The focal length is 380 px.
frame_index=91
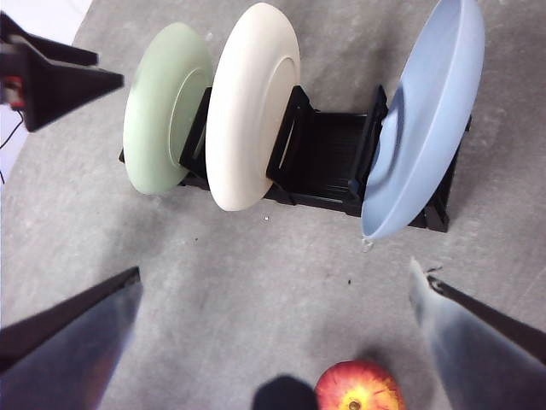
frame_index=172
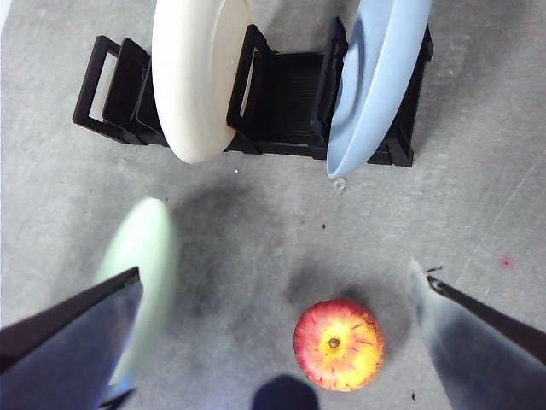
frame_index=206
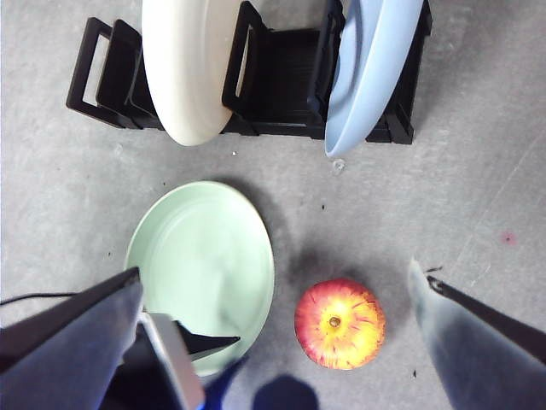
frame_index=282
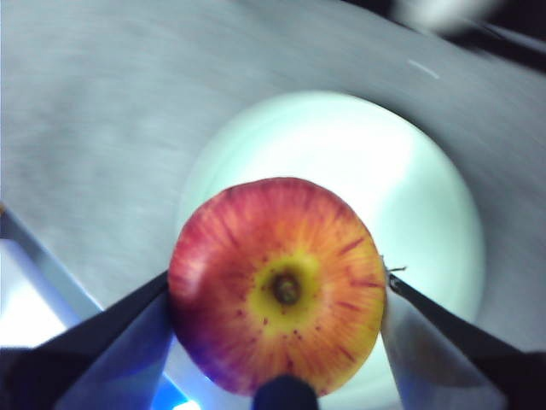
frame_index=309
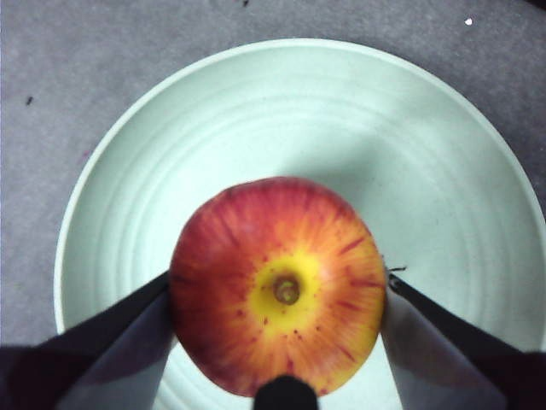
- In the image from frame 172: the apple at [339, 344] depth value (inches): 11.7
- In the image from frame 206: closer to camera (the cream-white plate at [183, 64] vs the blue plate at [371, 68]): blue plate
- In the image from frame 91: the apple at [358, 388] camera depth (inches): 11.7
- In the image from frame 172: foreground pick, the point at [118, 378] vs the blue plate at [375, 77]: blue plate at [375, 77]
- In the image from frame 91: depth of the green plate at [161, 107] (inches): 15.2
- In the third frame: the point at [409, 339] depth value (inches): 12.8
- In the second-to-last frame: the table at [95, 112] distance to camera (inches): 15.1
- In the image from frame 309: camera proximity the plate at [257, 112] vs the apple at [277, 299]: apple
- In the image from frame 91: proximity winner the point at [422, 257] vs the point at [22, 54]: point at [22, 54]
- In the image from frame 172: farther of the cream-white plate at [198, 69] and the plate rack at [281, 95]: plate rack
